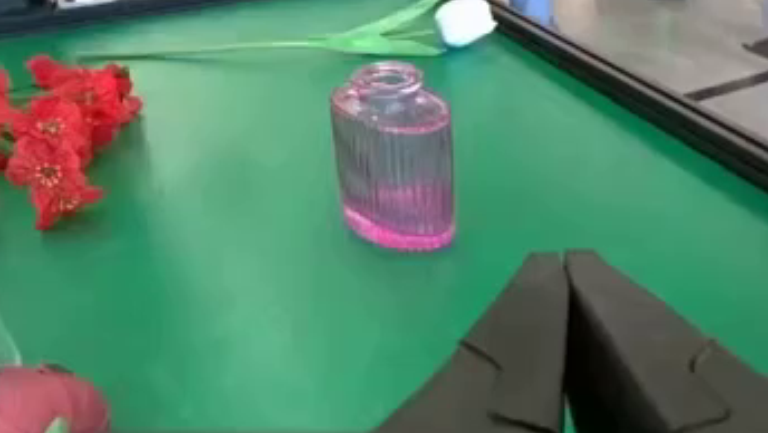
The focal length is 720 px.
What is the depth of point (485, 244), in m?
0.362
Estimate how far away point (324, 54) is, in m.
0.569
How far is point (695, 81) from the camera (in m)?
2.667
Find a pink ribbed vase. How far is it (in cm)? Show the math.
Location: (389, 112)
Edge pixels: (387, 62), (398, 247)
Size in pixels = √((398 − 387)² + (247 − 62)²) = 185 px
True size ≈ 9.1 cm
Depth = focal length × true size / size in pixels = 720 × 9.1 / 185 = 35.4 cm
